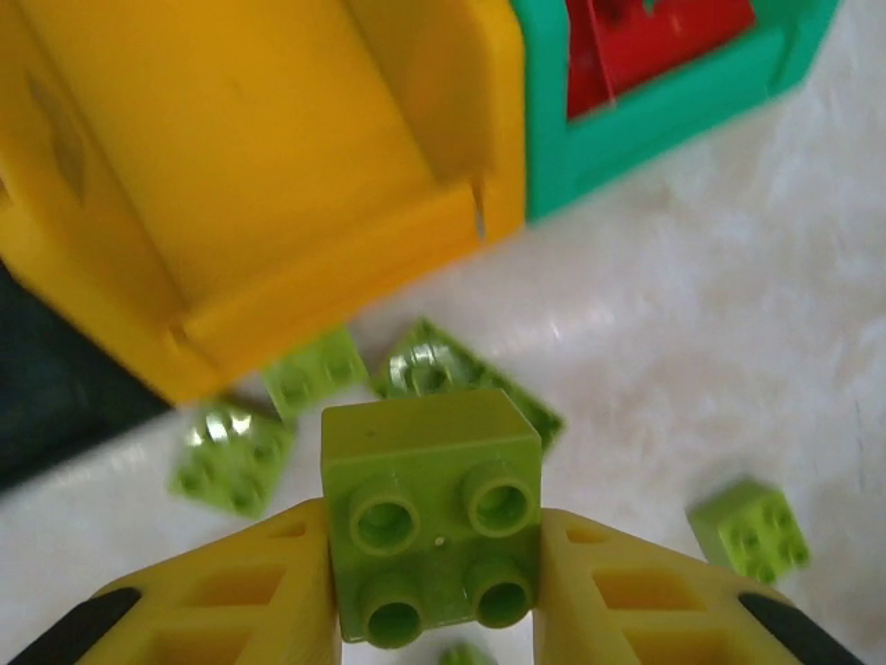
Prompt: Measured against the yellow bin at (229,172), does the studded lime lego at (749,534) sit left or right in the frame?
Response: right

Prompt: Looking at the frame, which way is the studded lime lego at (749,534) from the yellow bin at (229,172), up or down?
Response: down

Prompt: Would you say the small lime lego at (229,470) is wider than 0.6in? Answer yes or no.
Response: yes

